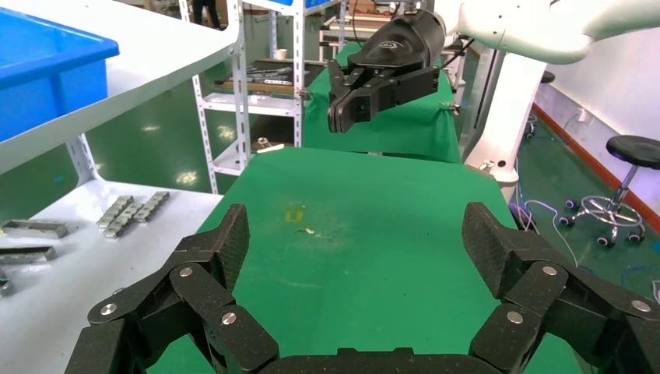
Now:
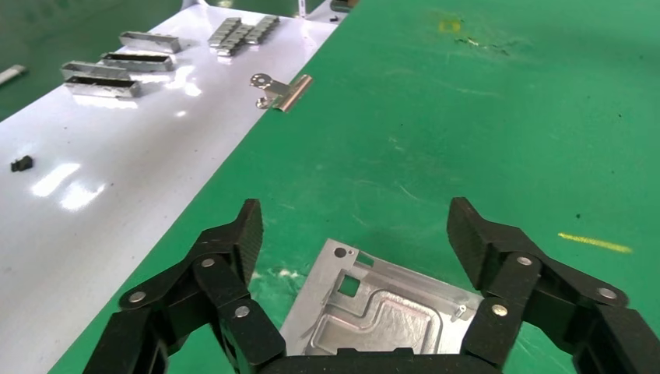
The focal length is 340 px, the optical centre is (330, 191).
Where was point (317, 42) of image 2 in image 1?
[202, 215]
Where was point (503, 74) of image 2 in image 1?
[326, 263]
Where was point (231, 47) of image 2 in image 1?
[118, 229]
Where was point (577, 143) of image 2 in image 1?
[369, 328]
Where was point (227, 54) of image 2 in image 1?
[114, 236]
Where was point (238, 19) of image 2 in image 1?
[129, 198]
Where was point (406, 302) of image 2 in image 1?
out of view
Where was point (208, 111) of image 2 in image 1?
[84, 303]
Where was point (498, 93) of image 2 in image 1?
[319, 283]
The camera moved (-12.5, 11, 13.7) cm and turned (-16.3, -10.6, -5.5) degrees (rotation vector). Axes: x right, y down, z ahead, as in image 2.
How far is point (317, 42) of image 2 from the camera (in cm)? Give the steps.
Match in image 1: (202, 215)
Lens distortion: small
Without the rotation = (202, 215) rotated by (16.3, 10.6, 5.5) degrees = (271, 109)
Disparity in y = 109 - 42 = 67 px
Pixels from centre = 109 - 191 = -82 px
Depth = (focal length · move down - pixels from centre · move ahead) / disparity = (340 · 11 - (-82) · 13.7) / 67 = (3740 - (-1123.4)) / 67 = 4863.4 / 67 = 72.6 cm
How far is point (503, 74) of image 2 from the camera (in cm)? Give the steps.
Match in image 1: (326, 263)
Lens distortion: small
Without the rotation = (326, 263) rotated by (16.3, 10.6, 5.5) degrees = (387, 168)
Disparity in x = 387 - 503 = -116 px
Pixels from centre = 387 - 330 = 57 px
Depth = (focal length · move right - pixels from centre · move ahead) / disparity = (340 · (-12.5) - 57 · 13.7) / (-116) = (-4250 - 780.9) / (-116) = -5030.9 / (-116) = 43.4 cm
